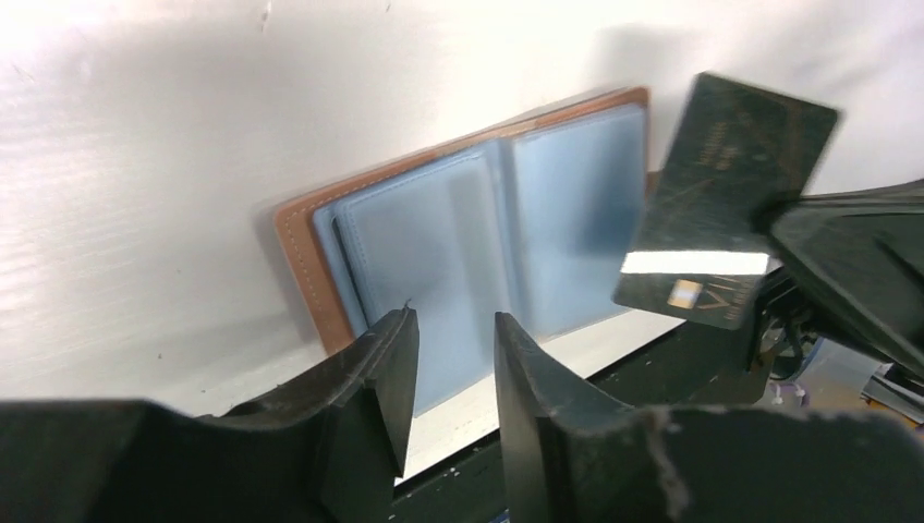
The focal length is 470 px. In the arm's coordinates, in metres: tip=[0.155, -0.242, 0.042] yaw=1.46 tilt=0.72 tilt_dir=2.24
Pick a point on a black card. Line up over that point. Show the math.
Black card: pixel (752, 135)
Spot straight below the gripper: (411, 283)
Error right in the picture ≈ 0.100 m
Error up in the picture ≈ 0.052 m
Picture right, in the arm's axes = (cos(yaw), sin(yaw)) = (cos(1.46), sin(1.46)) = (0.111, 0.994)
Picture up, in the arm's axes = (-sin(yaw), cos(yaw)) = (-0.994, 0.111)
Move = error right · picture right + error up · picture up = 0.100 · (0.111, 0.994) + 0.052 · (-0.994, 0.111) = (-0.041, 0.105) m
New position = tip + move = (0.155, -0.242) + (-0.041, 0.105) = (0.114, -0.137) m
Length of the move = √((-0.041)² + 0.105²) = 0.113 m
Lined up already (within 0.02 m)? 0.113 ≥ 0.02, so no
